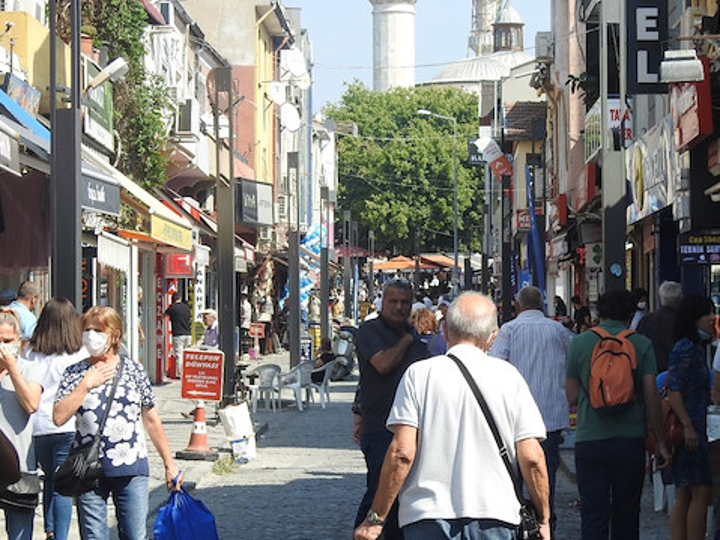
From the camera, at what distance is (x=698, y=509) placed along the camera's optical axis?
32.6ft

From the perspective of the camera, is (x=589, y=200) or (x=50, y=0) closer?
(x=50, y=0)

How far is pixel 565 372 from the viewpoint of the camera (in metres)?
10.2

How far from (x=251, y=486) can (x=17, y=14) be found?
24.0 feet

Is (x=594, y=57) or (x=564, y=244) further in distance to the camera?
(x=564, y=244)

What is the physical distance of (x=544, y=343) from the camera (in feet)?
35.4

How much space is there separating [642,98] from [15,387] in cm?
2285

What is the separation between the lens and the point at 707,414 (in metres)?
10.6

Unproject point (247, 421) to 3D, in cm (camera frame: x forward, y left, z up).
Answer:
(1836, 123, -165)

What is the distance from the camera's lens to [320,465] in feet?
59.1

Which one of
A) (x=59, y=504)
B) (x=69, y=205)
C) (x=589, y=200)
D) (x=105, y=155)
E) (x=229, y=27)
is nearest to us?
(x=59, y=504)

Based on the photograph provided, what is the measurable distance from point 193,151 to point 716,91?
53.5 ft

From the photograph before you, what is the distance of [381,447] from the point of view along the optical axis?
1021cm

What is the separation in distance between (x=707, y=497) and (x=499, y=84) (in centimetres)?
6140

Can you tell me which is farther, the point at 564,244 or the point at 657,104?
the point at 564,244

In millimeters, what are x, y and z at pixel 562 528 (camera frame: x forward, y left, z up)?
(12680, -1532, -1953)

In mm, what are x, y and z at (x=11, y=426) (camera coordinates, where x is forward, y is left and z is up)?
(9200, 1897, -850)

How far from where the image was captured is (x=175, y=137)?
3183 centimetres

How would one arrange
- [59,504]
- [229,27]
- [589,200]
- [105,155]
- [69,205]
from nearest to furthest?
[59,504]
[69,205]
[105,155]
[589,200]
[229,27]

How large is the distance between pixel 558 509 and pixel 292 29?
54186 millimetres

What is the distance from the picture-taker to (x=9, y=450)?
4.58 m

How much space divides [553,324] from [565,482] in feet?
17.3

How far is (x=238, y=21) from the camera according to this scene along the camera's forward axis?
51907 mm
